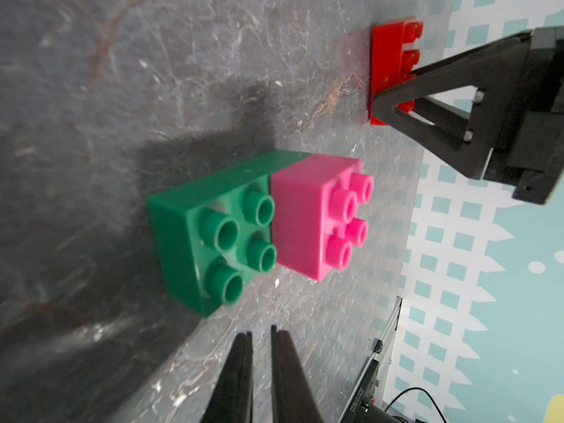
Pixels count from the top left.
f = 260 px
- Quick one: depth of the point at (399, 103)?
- 19.0 centimeters
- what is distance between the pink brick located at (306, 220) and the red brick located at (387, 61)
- 15.7 centimeters
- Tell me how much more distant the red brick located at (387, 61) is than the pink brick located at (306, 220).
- 10.3 centimeters
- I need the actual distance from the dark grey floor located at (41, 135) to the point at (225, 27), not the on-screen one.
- 6.0 centimeters
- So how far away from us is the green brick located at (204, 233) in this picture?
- 6.6 centimeters
